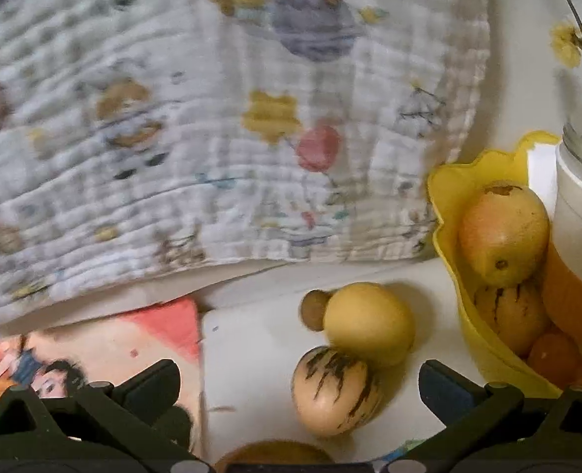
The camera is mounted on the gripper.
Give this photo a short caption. Fruit near a patterned quilted cloth
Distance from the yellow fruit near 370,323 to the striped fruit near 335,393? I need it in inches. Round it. The straight-line distance between the striped fruit near 335,393 and the yellow fruit near 370,323 is 2 inches.
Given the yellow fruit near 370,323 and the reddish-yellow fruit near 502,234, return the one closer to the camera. The yellow fruit near 370,323 and the reddish-yellow fruit near 502,234 differ in depth, and the closer of them is the reddish-yellow fruit.
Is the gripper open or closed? Open
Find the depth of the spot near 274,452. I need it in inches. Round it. The camera is separated from the spot near 274,452 by 7 inches.
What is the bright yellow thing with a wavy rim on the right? It is a yellow container with round fruit in it.
